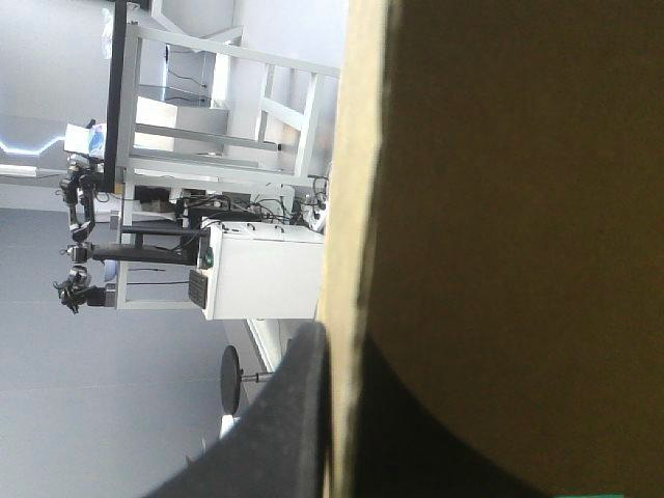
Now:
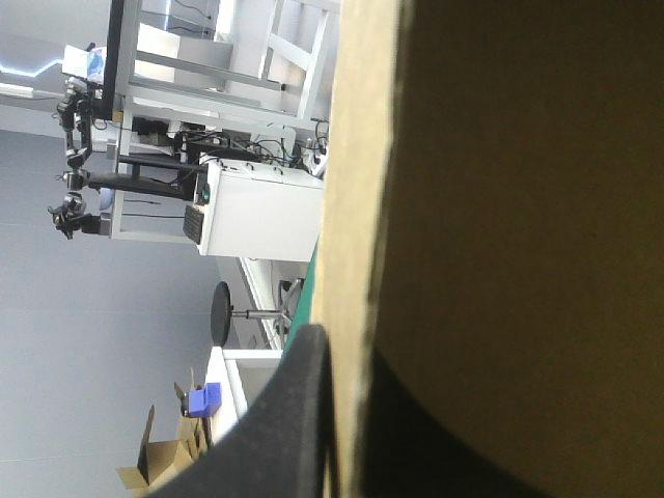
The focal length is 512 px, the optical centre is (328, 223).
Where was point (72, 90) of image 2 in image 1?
[74, 167]
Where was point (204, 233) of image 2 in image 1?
[209, 298]
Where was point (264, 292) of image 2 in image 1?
[273, 352]
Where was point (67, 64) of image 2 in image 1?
[69, 142]
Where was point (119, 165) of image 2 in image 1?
[123, 236]
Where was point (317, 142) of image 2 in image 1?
[316, 198]
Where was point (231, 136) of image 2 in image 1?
[232, 198]
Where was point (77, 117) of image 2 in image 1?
[80, 192]
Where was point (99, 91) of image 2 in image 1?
[100, 165]
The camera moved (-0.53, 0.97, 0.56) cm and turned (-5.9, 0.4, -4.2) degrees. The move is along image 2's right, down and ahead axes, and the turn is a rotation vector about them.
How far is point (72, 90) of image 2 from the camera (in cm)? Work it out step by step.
Match in image 1: (74, 167)
Lens distortion: small
Without the rotation = (74, 167) rotated by (5.9, -0.4, 4.2) degrees = (72, 93)
Shift in y = 93 − 90 = 3 px, too small to triangulate
Depth by eye ≈ 254.4 cm
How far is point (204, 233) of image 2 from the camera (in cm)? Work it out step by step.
Match in image 1: (209, 298)
Lens distortion: small
Without the rotation = (209, 298) rotated by (5.9, -0.4, 4.2) degrees = (203, 236)
Shift in y = 236 − 233 = 3 px, too small to triangulate
Depth by eye ≈ 253.3 cm
